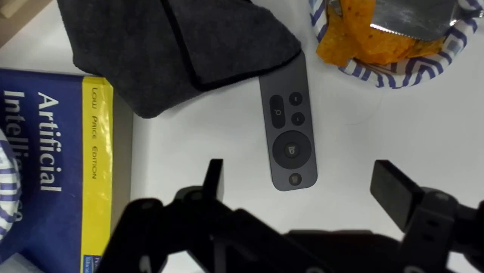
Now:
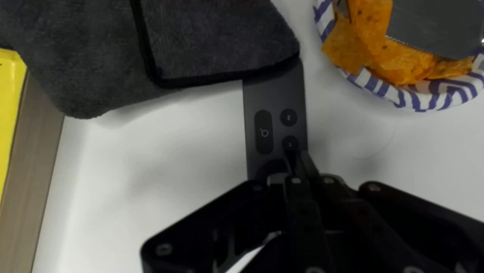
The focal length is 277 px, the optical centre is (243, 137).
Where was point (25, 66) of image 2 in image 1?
[112, 88]
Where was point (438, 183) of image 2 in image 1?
[416, 138]
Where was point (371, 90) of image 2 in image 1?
[357, 76]
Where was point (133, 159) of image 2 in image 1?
[184, 139]
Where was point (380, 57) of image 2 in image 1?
[367, 44]
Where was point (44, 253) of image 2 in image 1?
hidden
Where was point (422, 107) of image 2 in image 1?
[397, 85]
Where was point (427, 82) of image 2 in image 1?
[406, 61]
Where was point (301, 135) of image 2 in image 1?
[306, 111]
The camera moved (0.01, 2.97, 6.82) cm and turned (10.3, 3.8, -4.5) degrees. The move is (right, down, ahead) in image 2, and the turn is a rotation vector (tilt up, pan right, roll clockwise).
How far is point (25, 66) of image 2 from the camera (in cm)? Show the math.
Match in image 1: (112, 88)
Lens distortion: small
Corrected for the turn = (112, 88) rotated by (-10.3, -3.8, 4.5) degrees = (94, 127)
Parallax in x = 94 - 25 = 69 px
Pixels from centre = 94 - 243 = -149 px
Depth = (focal length * move right - pixels from centre * move ahead) / parallax = (277 * 0.01 - (-149) * 6.82) / 69 = (2.77 - (-1016.18)) / 69 = 1018.95 / 69 = 14.8 cm
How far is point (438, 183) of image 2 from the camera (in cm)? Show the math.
Match in image 1: (416, 138)
Lens distortion: small
Corrected for the turn = (416, 138) rotated by (-10.3, -3.8, 4.5) degrees = (392, 200)
Parallax in x = 392 - 438 = -46 px
Pixels from centre = 392 - 243 = 149 px
Depth = (focal length * move right - pixels from centre * move ahead) / parallax = (277 * 0.01 - 149 * 6.82) / (-46) = (2.77 - 1016.18) / (-46) = -1013.41 / (-46) = 22.0 cm
